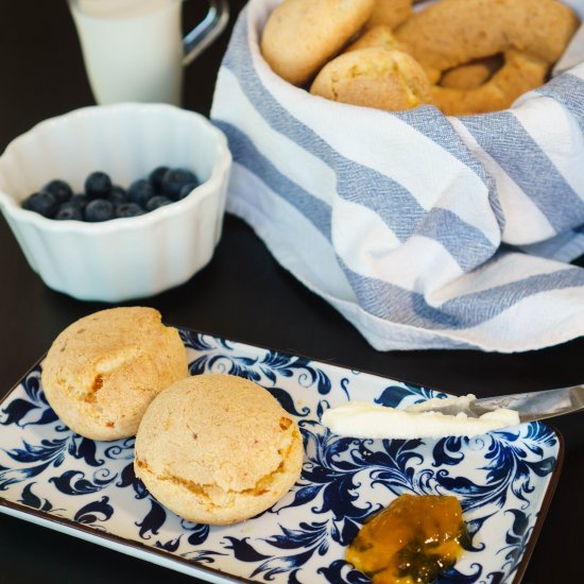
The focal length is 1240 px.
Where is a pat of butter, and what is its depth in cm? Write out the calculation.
Pixel: (412, 422)
Edge pixels: (321, 419), (518, 422)
Size in the image = √((518 − 321)² + (422 − 419)²) = 197 px
Actual size ≈ 6.9 cm
Depth = focal length × actual size / size in the image = 1240 × 6.9 / 197 = 43.4 cm
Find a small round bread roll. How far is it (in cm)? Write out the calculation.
Pixel: (217, 448)
Edge pixels: (136, 442), (302, 457)
Size in the image = √((302 − 136)² + (457 − 442)²) = 167 px
Actual size ≈ 5.6 cm
Depth = focal length × actual size / size in the image = 1240 × 5.6 / 167 = 41.6 cm
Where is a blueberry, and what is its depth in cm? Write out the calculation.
Pixel: (176, 182)
Edge pixels: (164, 192), (190, 171)
Size in the image = √((190 − 164)² + (192 − 171)²) = 33 px
Actual size ≈ 1.5 cm
Depth = focal length × actual size / size in the image = 1240 × 1.5 / 33 = 56.4 cm
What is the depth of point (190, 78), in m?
0.711
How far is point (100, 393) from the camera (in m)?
0.440
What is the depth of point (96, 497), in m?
0.426
